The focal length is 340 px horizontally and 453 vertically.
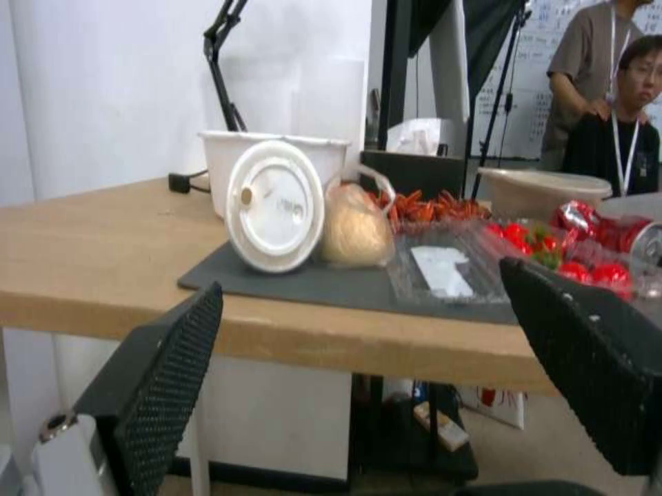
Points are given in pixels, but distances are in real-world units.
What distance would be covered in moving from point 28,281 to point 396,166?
62.5 centimetres

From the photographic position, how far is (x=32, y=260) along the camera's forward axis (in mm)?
300

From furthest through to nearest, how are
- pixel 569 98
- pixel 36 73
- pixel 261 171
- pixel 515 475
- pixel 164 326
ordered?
1. pixel 569 98
2. pixel 515 475
3. pixel 36 73
4. pixel 261 171
5. pixel 164 326

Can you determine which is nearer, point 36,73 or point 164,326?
point 164,326

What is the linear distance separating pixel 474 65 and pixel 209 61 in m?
0.971

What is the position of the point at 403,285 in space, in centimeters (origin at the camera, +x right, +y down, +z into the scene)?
(5.8, 1.9, 27.8)

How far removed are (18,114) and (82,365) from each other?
547 mm

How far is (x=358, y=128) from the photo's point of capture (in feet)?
2.576

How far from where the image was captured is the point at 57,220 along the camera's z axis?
42.5 cm

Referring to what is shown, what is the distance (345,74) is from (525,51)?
218.0cm

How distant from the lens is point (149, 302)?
24.0 centimetres

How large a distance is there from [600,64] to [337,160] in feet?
6.169

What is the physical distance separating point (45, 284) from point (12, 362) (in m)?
0.882

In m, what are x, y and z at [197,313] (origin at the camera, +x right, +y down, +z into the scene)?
(-0.038, 0.012, 0.094)

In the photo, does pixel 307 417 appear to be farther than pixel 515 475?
No

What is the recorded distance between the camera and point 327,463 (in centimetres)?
102.4

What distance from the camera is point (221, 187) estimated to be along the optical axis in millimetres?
444

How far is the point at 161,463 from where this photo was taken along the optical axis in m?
0.077

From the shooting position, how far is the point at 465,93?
1.226 metres

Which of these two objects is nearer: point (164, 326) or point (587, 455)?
point (164, 326)

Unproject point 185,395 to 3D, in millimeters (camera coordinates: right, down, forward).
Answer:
(-38, 27, 87)

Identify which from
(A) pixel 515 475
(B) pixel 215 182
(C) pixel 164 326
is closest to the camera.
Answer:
(C) pixel 164 326

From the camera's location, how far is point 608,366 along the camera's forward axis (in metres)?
0.074
